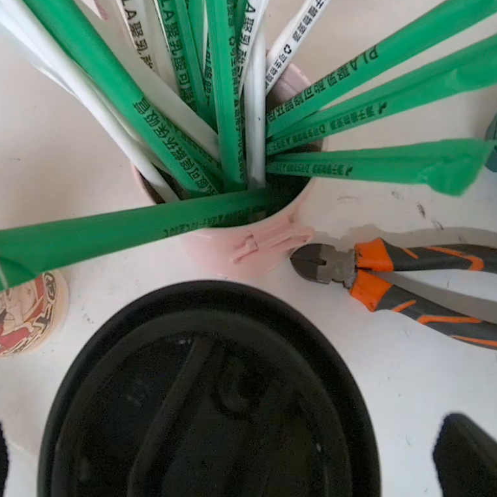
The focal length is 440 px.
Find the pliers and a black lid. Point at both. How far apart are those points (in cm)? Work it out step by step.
Pliers: pixel (326, 266), depth ~ 28.3 cm
Black lid: pixel (209, 475), depth ~ 10.2 cm
Difference across the image ~ 7.5 cm
Depth difference = 28.3 - 10.2 = 18.1 cm
Straight-line distance = sqrt(difference across the image**2 + depth difference**2) = sqrt(7.5**2 + 18.1**2) = 19.6 cm
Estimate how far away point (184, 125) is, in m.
0.204
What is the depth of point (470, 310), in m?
0.278
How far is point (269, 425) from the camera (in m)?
0.103
